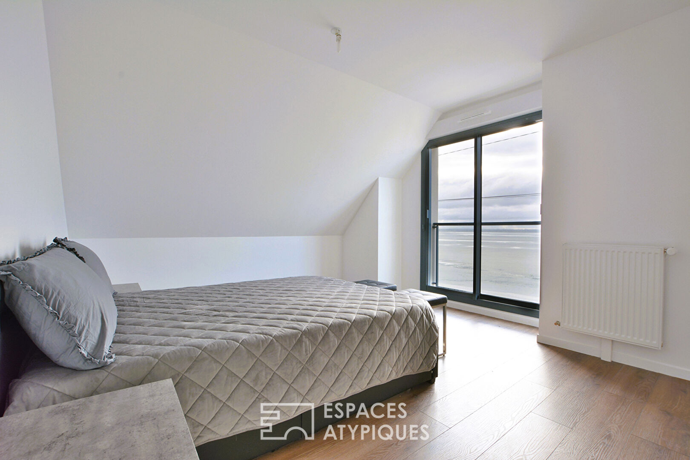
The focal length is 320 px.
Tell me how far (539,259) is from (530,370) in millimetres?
1465

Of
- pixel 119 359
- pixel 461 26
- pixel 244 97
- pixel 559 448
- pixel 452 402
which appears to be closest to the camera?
pixel 119 359

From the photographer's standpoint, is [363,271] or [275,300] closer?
[275,300]

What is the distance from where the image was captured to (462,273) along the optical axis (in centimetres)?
424

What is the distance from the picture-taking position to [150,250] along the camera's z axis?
3.64 metres

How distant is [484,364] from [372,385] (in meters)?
1.15

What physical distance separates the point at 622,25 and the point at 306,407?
136 inches

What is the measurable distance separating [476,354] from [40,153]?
11.4ft

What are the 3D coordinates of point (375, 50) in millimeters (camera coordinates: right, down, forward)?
(259, -1524, 2740)

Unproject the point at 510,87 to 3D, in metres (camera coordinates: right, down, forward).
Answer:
(1.83, -1.56, 3.54)

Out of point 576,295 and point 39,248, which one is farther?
point 576,295

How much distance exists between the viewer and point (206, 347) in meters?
1.35

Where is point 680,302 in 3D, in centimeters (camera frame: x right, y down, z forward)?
(238, 52, 228)

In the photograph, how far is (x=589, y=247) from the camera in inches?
105

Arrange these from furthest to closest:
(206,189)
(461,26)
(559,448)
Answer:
(206,189), (461,26), (559,448)

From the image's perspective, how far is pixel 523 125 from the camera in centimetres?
359

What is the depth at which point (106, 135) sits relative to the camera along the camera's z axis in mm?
2662

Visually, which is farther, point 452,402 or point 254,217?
point 254,217

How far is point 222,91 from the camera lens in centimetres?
276

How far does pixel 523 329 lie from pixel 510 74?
262cm

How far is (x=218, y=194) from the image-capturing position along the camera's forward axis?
11.7 ft

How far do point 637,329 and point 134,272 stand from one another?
183 inches

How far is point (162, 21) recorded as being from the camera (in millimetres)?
2250
